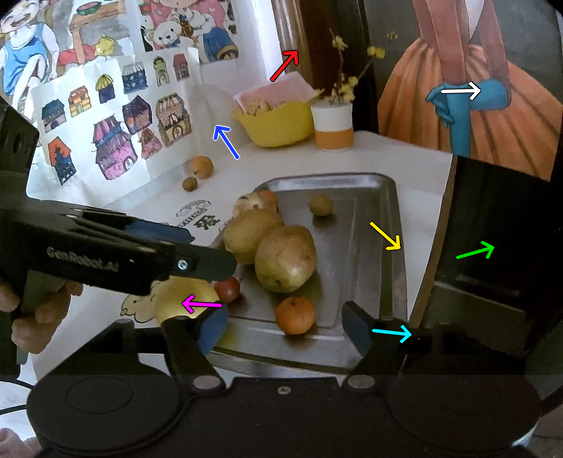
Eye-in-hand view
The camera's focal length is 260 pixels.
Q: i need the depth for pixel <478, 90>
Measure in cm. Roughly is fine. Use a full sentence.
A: From the lens, pixel <478, 90> is about 47cm away.
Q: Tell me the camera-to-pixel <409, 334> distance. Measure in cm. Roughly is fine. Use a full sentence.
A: In this image, the depth of pixel <409, 334> is roughly 8cm.
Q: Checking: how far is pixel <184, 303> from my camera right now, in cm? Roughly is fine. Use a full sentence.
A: The distance from the camera to pixel <184, 303> is 18cm.
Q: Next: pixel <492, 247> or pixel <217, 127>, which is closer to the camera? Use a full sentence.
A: Weighing pixel <492, 247> against pixel <217, 127> for camera distance, the nearer is pixel <217, 127>.
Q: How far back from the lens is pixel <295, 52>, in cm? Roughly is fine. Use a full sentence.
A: From where the picture was taken, pixel <295, 52> is about 53cm away.
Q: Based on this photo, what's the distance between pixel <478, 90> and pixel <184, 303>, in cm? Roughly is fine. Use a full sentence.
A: From pixel <478, 90> to pixel <184, 303> it is 81cm.
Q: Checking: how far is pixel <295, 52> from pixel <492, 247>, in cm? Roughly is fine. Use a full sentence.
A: A straight line from pixel <295, 52> to pixel <492, 247> would be 87cm long.
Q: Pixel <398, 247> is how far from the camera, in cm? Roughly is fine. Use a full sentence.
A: The z-distance from the camera to pixel <398, 247> is 22cm.
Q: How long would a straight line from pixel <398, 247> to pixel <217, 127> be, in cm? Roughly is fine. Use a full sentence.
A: Measured in 3D, the distance from pixel <398, 247> to pixel <217, 127> is 51cm.
